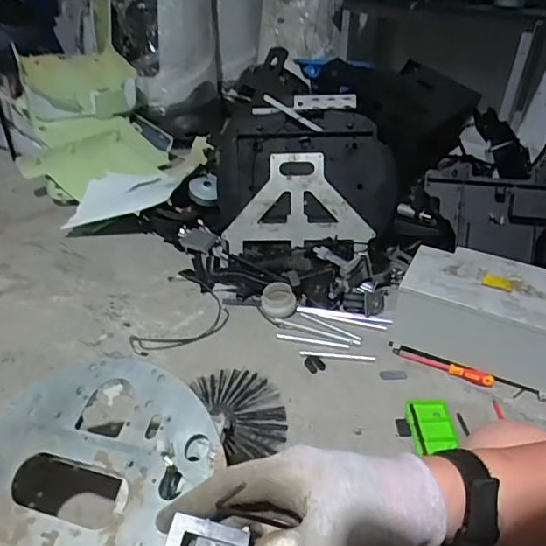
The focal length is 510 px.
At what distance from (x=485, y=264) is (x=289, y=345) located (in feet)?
1.928

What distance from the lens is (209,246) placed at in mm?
1718

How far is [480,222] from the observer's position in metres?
1.570

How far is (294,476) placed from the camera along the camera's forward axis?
0.985ft

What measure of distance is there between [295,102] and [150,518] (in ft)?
4.160

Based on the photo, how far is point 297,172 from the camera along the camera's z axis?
63.67 inches

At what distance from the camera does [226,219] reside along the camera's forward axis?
1724 mm

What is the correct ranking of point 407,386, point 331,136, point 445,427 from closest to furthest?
point 445,427
point 407,386
point 331,136

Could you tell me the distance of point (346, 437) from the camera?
1.139 meters

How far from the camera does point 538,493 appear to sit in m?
0.320

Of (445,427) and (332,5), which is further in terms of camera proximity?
(332,5)

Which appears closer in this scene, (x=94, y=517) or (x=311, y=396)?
(x=94, y=517)

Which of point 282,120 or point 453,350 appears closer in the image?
point 453,350

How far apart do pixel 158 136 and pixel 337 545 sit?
2263 mm

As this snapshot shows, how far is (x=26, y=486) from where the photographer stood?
1008 millimetres

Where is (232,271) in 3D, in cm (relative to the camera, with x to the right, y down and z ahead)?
(-12.6, -0.4, 158.1)

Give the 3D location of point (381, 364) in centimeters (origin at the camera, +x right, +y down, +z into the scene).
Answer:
(29.1, 24.4, 134.7)

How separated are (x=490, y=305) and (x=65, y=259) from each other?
1325mm

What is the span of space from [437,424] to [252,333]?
538mm

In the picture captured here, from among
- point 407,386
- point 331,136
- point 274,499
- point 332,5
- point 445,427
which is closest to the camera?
point 274,499

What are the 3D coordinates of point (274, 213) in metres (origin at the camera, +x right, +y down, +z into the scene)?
(0.005, -0.187, 1.617)

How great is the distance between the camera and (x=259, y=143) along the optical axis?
1.594m

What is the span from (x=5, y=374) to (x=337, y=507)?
1.207 metres
